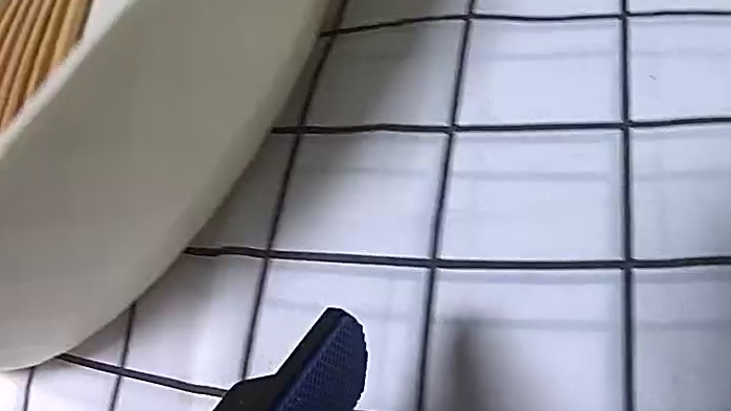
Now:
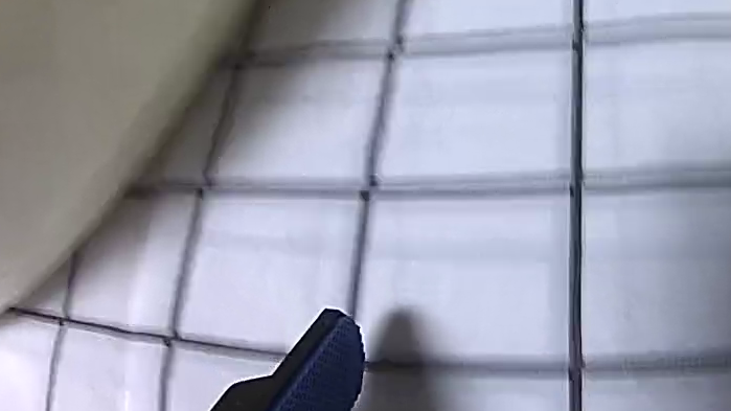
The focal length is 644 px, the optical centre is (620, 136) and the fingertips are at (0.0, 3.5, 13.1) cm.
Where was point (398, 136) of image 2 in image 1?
[459, 218]
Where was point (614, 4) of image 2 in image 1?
[657, 97]
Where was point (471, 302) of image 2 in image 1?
[533, 369]
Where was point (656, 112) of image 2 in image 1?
[699, 205]
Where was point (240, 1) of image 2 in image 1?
[297, 70]
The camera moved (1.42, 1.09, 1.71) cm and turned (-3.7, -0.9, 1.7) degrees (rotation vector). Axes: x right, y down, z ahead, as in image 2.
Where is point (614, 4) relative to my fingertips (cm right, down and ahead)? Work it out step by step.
Same point in image 1: (657, 97)
Lens distortion: small
With the camera's turn undone = (657, 97) rotated by (3.7, 0.9, -1.7) degrees = (666, 54)
Parallax in x = 666 − 614 = 52 px
Pixels from centre = 666 − 620 = 46 px
Depth = (focal length × move right − pixels from centre × move ahead) ÷ parallax = (644 × 1.42 − 46 × 1.71) ÷ 52 = (914.48 − 78.66) ÷ 52 = 835.82 ÷ 52 = 16.1 cm
Right of the camera = (x − centre x) × depth ÷ focal length = (614 − 620) × 16.1 ÷ 644 = -0.2 cm
Down from the camera = (y − centre y) × depth ÷ focal length = (4 − 136) × 16.1 ÷ 644 = -3.3 cm
From the fingertips = (right, down, depth) − fingertips = (-0.2, -3.3, 16.1) − (0.0, 3.5, 13.1) = (-0.2, -6.8, 3.0) cm
Is that point where the fingertips would close? no
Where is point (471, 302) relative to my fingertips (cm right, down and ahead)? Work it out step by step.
Same point in image 1: (533, 369)
Lens distortion: small
With the camera's turn undone = (533, 369) rotated by (3.7, 0.9, -1.7) degrees = (551, 325)
Parallax in x = 551 − 471 = 80 px
Pixels from centre = 551 − 620 = -69 px
Depth = (focal length × move right − pixels from centre × move ahead) ÷ parallax = (644 × 1.42 − (-69) × 1.71) ÷ 80 = (914.48 − (-117.99)) ÷ 80 = 1032.47 ÷ 80 = 12.9 cm
Right of the camera ≈ -3.1 cm
Down from the camera ≈ 3.5 cm
From the fingertips = (right, down, depth) − fingertips = (-3.1, 3.5, 12.9) − (0.0, 3.5, 13.1) = (-3.1, 0.0, -0.2) cm
Is that point where the fingertips would close? maybe
